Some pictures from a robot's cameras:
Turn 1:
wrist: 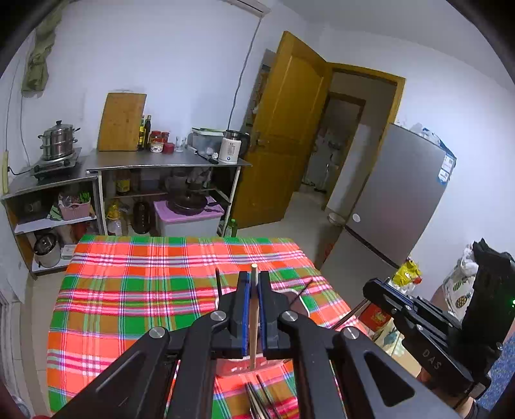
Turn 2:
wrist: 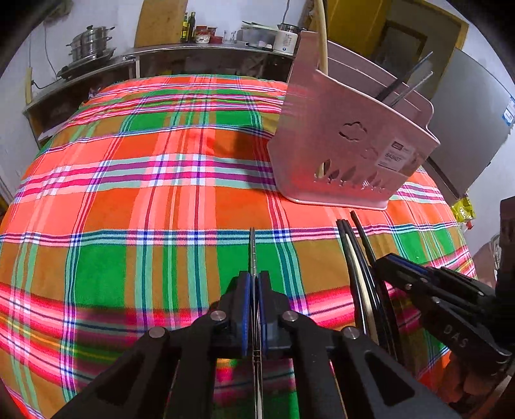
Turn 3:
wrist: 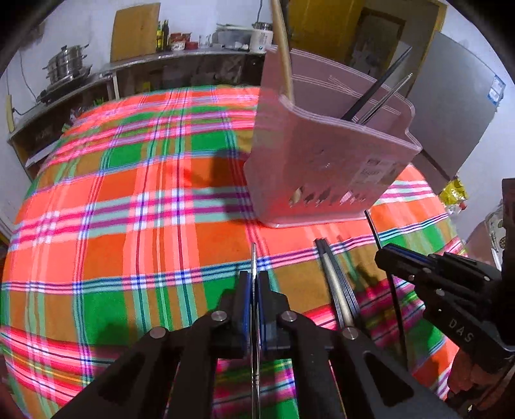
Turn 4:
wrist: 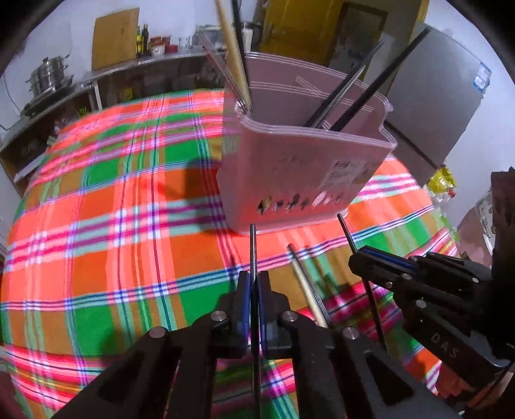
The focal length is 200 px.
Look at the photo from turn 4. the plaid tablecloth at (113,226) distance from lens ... 0.16 meters.
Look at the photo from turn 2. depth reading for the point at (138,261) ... 0.11 meters.
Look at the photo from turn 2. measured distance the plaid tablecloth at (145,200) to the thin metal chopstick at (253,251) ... 0.09 meters.
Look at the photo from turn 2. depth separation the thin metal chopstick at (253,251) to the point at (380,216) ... 0.06 meters.
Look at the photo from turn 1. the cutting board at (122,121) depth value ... 1.03 meters.
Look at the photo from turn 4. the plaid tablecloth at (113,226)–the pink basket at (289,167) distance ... 0.17 meters.
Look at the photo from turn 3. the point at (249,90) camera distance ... 0.40 meters.
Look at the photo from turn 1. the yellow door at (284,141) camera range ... 1.73 meters.
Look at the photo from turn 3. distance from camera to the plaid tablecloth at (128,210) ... 0.16 meters.
